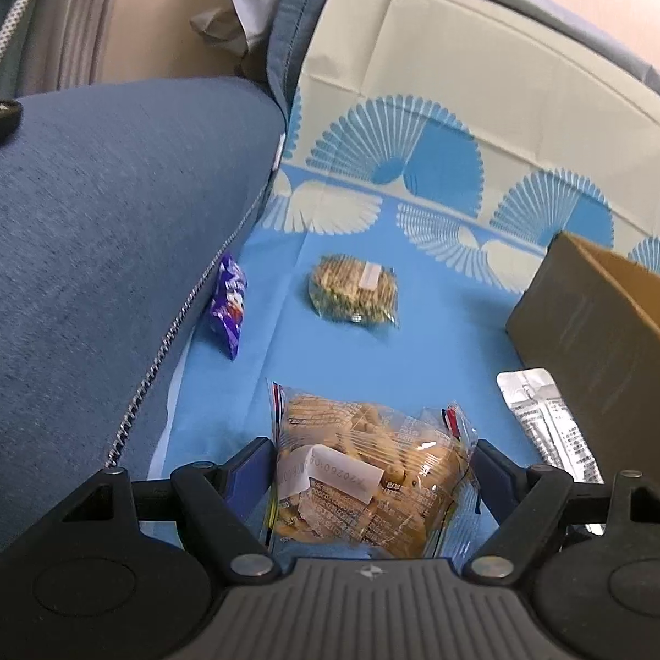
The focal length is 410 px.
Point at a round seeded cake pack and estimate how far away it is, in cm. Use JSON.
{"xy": [356, 291], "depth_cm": 35.3}
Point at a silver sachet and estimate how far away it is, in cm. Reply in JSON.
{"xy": [551, 421], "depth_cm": 18.9}
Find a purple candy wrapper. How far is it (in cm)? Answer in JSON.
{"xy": [229, 305], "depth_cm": 28.8}
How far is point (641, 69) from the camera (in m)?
0.531
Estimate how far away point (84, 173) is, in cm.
12.1
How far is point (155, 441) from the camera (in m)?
0.201
